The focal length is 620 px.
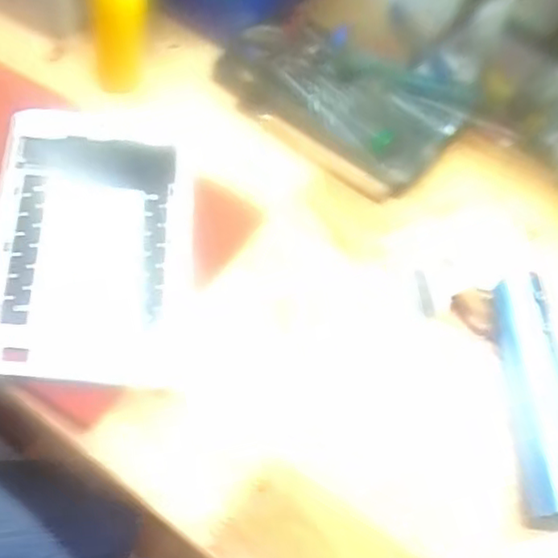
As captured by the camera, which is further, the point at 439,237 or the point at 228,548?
the point at 439,237

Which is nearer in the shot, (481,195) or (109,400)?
(109,400)

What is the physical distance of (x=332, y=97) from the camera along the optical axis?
493mm

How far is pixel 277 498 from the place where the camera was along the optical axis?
0.330 meters

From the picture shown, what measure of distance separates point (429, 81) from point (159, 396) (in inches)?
12.16

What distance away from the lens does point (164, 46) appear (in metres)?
0.491

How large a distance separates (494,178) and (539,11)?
0.128 metres

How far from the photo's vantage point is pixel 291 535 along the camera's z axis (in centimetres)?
32.0

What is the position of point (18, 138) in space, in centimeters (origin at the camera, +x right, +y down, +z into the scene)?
(-17.4, -9.3, 40.9)

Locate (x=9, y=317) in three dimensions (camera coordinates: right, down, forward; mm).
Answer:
(-156, 21, 338)

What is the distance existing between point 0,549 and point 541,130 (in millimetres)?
523

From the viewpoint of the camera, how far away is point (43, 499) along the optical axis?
501 mm

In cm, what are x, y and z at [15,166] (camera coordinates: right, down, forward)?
(-17.2, -7.4, 39.7)

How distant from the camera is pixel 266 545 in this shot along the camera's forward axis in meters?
0.311

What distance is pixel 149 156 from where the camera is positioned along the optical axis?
1.403ft

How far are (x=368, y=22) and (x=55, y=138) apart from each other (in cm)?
29.0

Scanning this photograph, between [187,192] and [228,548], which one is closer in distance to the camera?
[228,548]

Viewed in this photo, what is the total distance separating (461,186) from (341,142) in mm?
87

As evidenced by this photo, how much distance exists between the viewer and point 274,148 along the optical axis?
446 mm

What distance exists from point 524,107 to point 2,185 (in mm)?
368

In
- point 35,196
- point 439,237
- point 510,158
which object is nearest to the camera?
point 35,196

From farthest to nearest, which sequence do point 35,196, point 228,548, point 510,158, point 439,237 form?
point 510,158, point 439,237, point 35,196, point 228,548

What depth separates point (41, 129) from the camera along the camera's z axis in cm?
42.0
